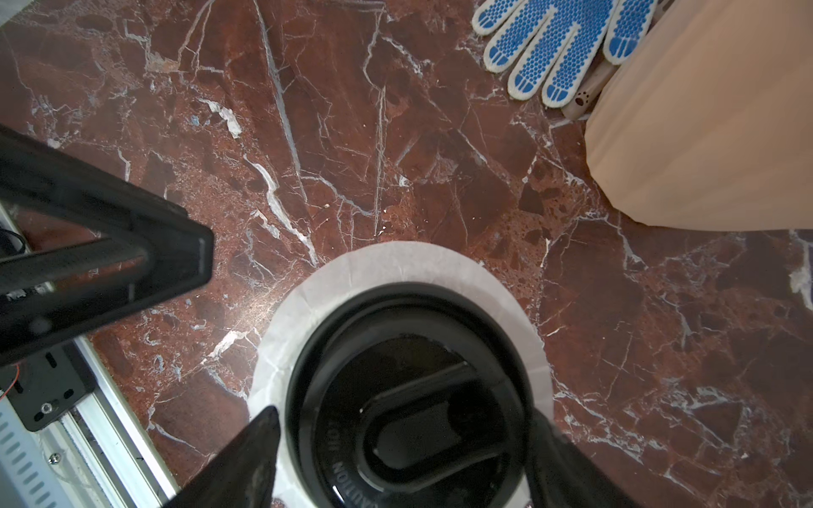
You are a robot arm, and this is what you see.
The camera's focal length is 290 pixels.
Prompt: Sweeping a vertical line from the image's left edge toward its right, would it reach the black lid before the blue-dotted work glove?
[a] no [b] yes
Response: b

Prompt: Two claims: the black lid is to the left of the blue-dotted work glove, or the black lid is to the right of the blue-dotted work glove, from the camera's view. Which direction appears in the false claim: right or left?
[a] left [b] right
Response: b

